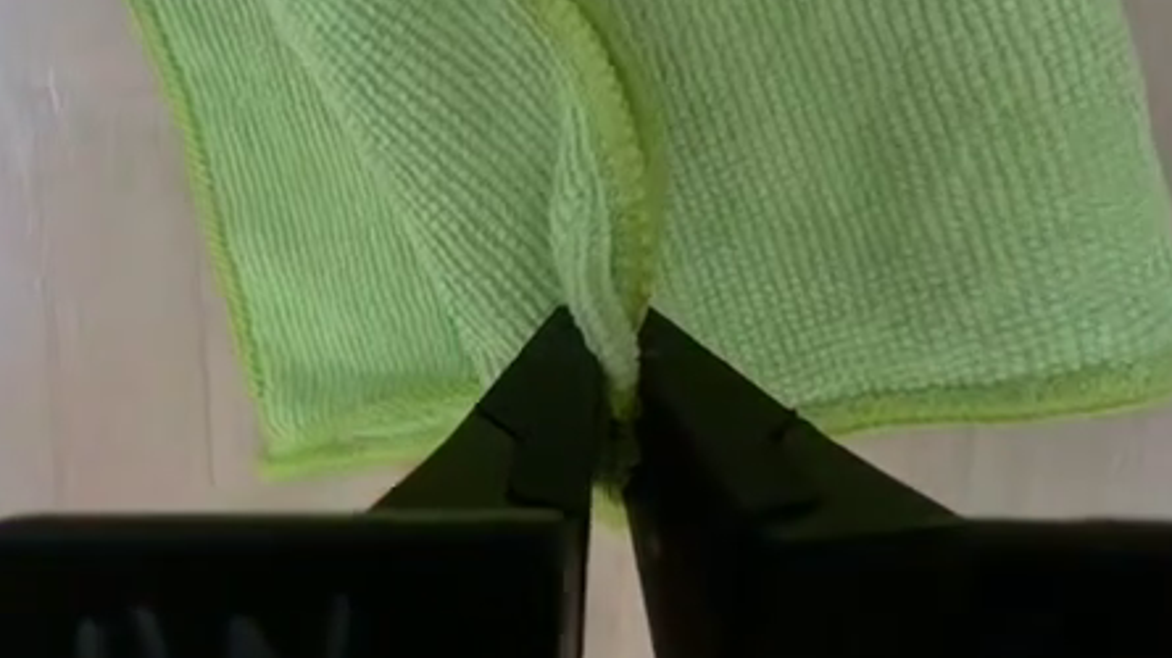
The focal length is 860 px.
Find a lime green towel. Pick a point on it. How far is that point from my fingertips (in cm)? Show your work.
Where the fingertips would meet: pixel (607, 359), depth ≈ 11.0 cm
Lime green towel: pixel (630, 17), depth ≈ 12.7 cm
Ahead = object depth - fingertip depth = 12.7 - 11.0 = 1.7 cm
Right of the fingertips ≈ 0.5 cm
Down from the fingertips ≈ -4.8 cm
Total distance = √(ahead² + right² + down²) = √(1.7² + 0.5² + (-4.8)²) = 5.1 cm
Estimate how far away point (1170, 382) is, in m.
0.114
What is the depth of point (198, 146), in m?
0.167
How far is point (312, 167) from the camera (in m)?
0.159
